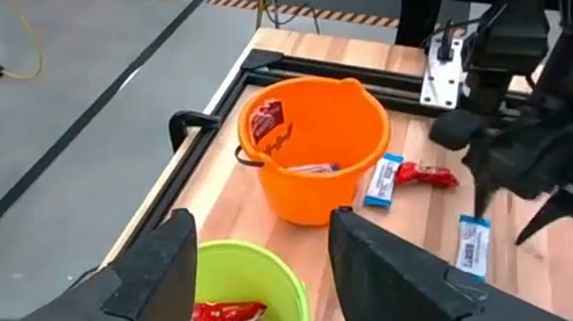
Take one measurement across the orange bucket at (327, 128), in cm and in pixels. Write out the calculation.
Actual span: about 16.8 cm
Edge pixels: (262, 184), (367, 92)
Span in the image = sqrt((367 - 262)^2 + (184 - 92)^2) = 140 px
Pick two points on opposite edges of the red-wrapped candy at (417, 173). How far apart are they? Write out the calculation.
Actual span: about 7.2 cm
Edge pixels: (396, 173), (453, 175)
Span in the image = sqrt((453 - 396)^2 + (175 - 173)^2) = 57 px
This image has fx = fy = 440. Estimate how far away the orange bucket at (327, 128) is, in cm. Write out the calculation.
Depth = focal length * actual span / span in the image = 440 * 16.8 / 140 = 52.8 cm
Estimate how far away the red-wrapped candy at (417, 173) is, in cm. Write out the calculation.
Depth = focal length * actual span / span in the image = 440 * 7.2 / 57 = 55.6 cm
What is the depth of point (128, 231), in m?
0.57
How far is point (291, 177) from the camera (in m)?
0.45
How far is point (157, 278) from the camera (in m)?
0.07
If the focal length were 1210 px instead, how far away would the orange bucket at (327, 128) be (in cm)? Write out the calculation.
Depth = focal length * actual span / span in the image = 1210 * 16.8 / 140 = 145.2 cm
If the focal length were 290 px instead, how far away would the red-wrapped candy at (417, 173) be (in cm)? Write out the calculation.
Depth = focal length * actual span / span in the image = 290 * 7.2 / 57 = 36.6 cm
